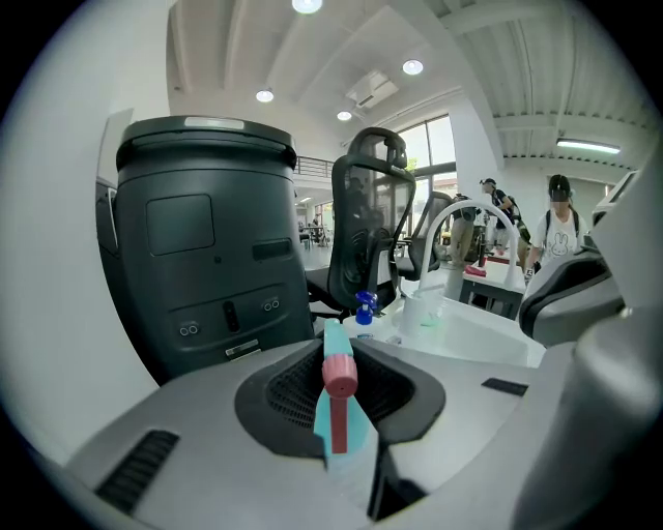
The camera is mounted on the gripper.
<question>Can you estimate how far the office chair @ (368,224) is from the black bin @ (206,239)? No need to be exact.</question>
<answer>59 cm</answer>
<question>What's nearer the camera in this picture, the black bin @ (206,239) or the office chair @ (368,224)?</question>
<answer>the black bin</answer>
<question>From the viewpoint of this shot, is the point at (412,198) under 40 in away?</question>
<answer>yes</answer>
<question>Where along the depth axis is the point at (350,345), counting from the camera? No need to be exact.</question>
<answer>9 cm</answer>
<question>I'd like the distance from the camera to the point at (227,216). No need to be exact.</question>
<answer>32 cm</answer>
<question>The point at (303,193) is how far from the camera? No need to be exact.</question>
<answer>544 cm</answer>
